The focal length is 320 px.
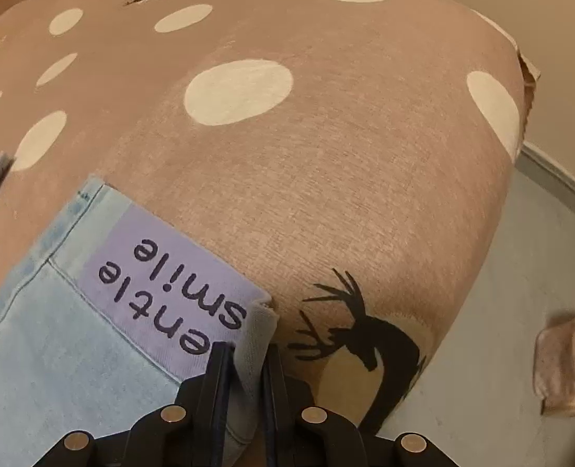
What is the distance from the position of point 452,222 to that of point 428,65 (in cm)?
12.0

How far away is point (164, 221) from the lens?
0.139m

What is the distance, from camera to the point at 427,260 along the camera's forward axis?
0.129 m

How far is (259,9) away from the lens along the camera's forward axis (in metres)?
0.252

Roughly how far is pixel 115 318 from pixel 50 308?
0.042 metres

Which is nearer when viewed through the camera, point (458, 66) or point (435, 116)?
point (435, 116)

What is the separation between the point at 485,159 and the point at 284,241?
0.414ft

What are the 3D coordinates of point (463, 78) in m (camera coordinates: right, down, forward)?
(0.122, -0.108, 0.179)

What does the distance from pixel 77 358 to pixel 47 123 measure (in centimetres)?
22.3

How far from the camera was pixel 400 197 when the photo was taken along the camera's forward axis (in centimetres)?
13.8

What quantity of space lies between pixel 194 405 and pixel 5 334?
133mm

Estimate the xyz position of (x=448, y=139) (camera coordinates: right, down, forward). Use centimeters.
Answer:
(8.7, -5.2, 15.4)

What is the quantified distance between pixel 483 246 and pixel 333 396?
0.107 metres

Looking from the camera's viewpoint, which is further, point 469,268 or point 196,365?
point 469,268

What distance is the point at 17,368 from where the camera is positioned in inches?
4.26

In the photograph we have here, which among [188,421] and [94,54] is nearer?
[188,421]

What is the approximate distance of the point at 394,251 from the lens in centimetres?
12.8

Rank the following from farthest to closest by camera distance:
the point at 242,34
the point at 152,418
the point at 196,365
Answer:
the point at 242,34
the point at 196,365
the point at 152,418

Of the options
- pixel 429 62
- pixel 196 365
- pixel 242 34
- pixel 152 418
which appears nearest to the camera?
pixel 152 418

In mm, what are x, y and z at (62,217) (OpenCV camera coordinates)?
(-121, -12, 145)

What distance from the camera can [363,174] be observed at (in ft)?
0.468

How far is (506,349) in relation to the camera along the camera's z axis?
1.712 feet

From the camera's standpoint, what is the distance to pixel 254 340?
108 mm
